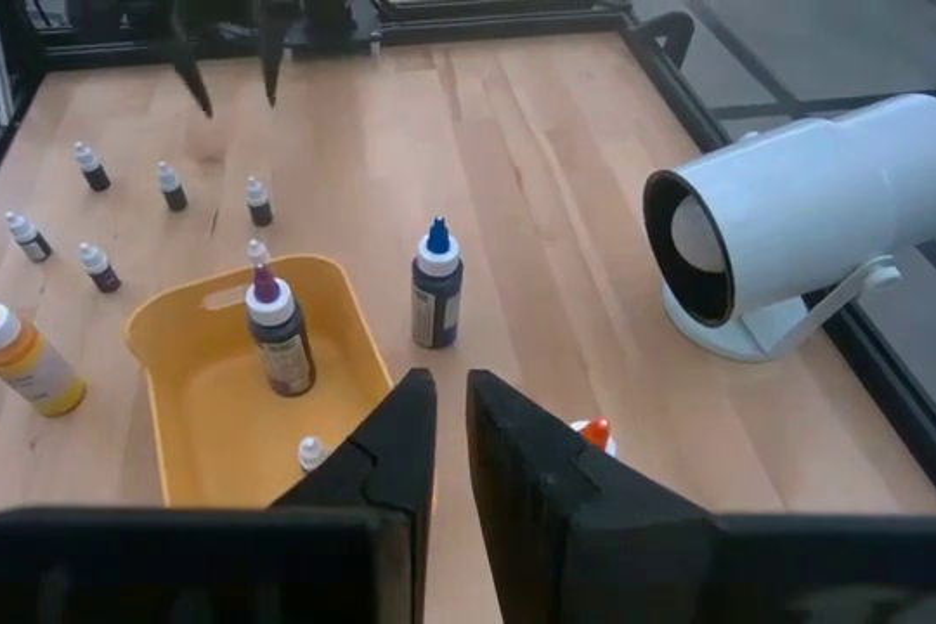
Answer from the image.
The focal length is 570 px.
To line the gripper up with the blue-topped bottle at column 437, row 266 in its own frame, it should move 0.6 inches to the right and 1.8 inches down.
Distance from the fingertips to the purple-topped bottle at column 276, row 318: 9.5 inches.
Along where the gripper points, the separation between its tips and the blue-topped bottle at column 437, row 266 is 9.9 inches.
